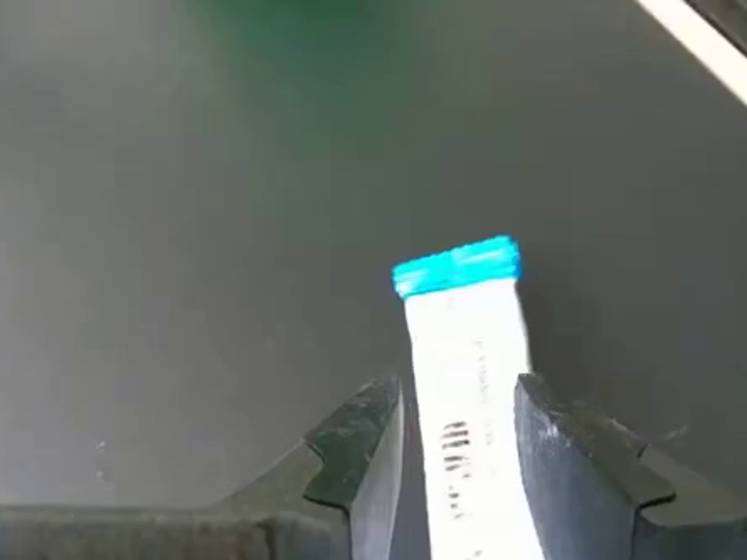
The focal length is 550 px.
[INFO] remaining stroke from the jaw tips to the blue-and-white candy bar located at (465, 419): 1.6 cm
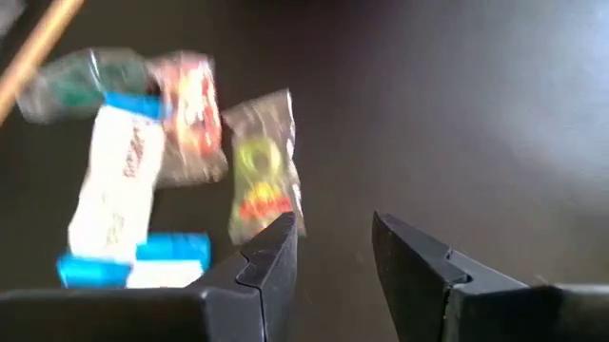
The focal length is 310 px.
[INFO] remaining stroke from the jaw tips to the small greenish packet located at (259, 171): 5.2 cm
